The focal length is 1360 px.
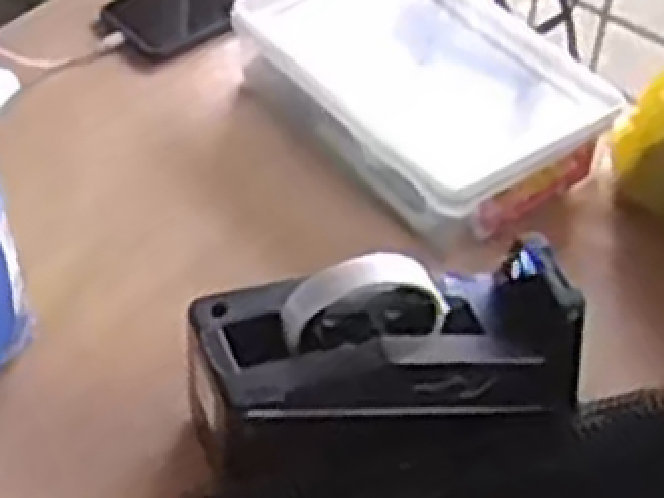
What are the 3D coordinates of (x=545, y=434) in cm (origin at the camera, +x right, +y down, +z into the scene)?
(11.1, 9.7, 72.1)

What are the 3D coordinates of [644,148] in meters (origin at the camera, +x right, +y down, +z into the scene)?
(0.197, -0.064, 0.884)

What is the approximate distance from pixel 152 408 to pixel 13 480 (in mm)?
87

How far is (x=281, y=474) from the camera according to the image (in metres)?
0.733

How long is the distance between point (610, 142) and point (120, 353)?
1.169 ft

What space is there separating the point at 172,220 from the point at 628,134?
0.302 metres

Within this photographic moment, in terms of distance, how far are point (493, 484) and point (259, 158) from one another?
0.315 metres

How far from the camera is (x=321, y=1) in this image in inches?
37.21

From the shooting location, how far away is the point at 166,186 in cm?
91.0

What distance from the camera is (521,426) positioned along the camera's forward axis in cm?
72.3

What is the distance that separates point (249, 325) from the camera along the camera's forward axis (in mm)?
687

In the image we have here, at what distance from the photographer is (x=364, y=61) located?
2.996 ft

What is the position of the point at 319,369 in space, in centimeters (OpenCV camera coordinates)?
(-0.6, 6.0, 67.2)

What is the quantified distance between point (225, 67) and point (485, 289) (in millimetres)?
320

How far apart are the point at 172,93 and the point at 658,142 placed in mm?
338

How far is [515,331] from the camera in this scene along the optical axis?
72.9 cm

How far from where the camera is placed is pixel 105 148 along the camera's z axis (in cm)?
92.9

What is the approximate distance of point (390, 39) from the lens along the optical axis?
0.927 meters
